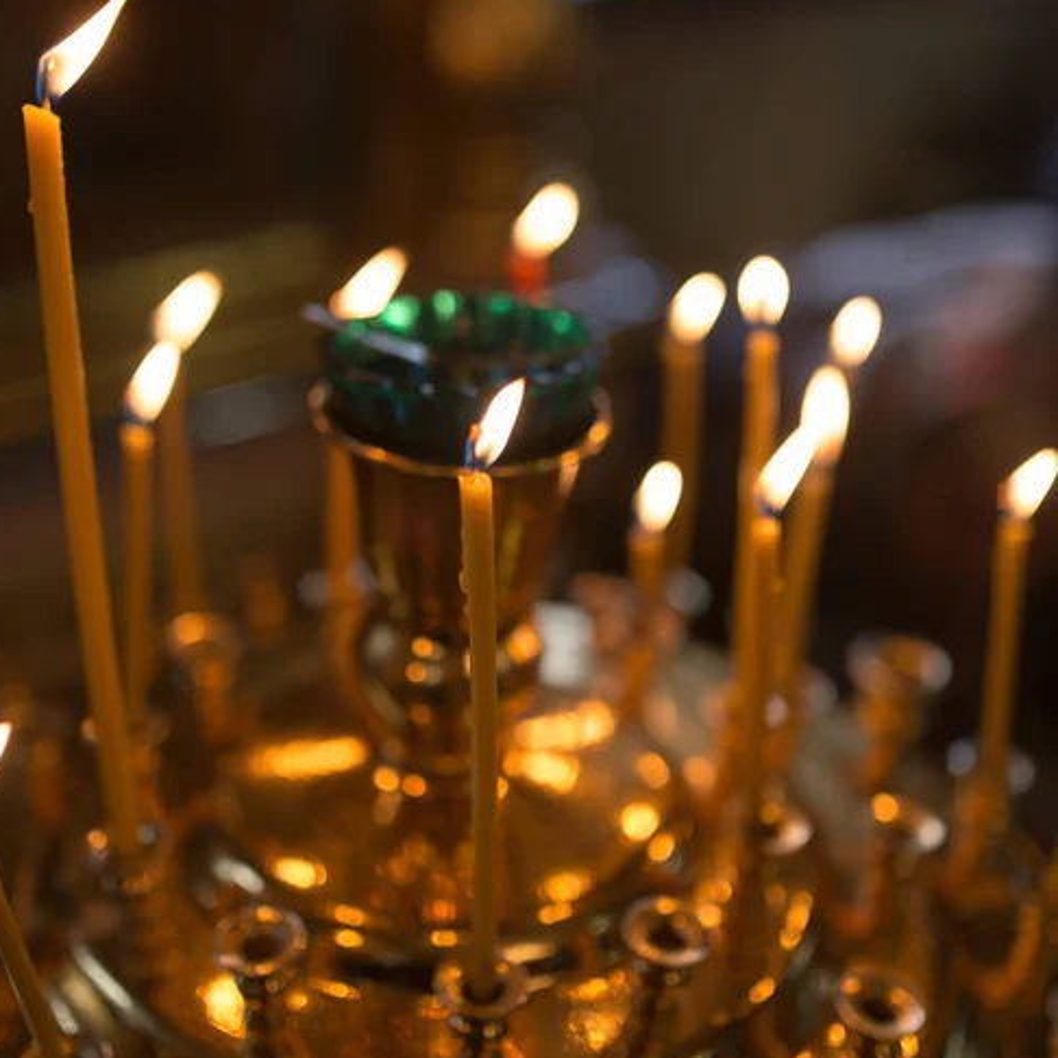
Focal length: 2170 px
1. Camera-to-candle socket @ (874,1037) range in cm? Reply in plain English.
The distance between the lens and the candle socket @ (874,1037) is 51.5 cm.
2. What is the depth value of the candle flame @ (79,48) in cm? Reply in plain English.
The camera's distance to the candle flame @ (79,48) comes out to 47.1 cm.
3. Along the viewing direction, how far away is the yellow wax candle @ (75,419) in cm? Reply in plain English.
Judging by eye, the yellow wax candle @ (75,419) is 50.6 cm from the camera.
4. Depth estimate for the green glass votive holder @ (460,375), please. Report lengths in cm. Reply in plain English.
The picture puts the green glass votive holder @ (460,375) at a depth of 51.8 cm.
